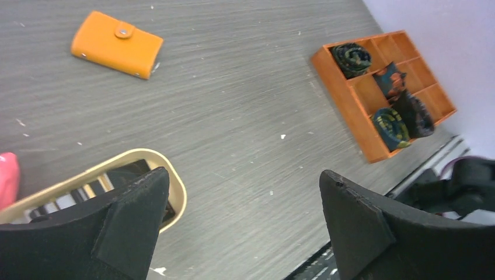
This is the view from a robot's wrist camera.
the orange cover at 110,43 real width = 3 in
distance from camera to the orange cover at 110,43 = 14 in
